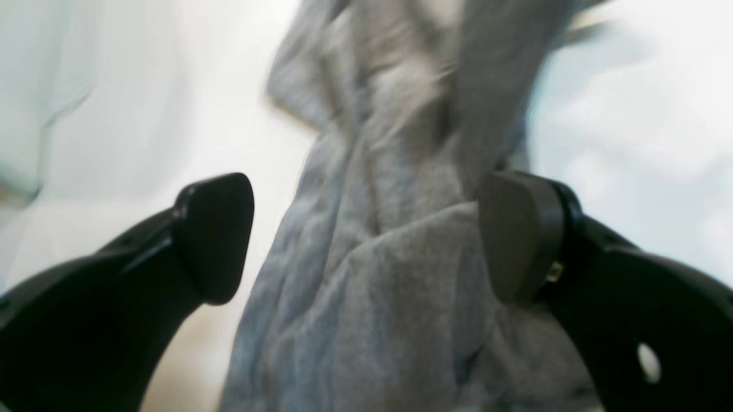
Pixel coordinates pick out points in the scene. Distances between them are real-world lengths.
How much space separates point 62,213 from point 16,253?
0.173 feet

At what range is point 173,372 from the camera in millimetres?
237

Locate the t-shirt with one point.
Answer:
[372, 275]

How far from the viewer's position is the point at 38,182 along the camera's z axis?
33.1 centimetres

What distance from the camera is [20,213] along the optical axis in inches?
12.36

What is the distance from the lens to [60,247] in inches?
11.45

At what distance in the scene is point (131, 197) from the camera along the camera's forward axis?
0.306 meters

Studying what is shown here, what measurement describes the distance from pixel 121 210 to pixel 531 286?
36.3cm

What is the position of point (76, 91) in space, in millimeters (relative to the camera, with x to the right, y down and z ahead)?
(-362, -144, 374)

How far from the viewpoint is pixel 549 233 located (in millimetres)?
65

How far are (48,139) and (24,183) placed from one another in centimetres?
6.2

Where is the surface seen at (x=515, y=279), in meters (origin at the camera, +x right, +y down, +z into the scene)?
(0.034, 0.017, 0.074)

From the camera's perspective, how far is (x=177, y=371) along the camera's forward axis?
9.35 inches

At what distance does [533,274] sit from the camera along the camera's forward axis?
70mm

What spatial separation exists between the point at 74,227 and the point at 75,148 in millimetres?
106
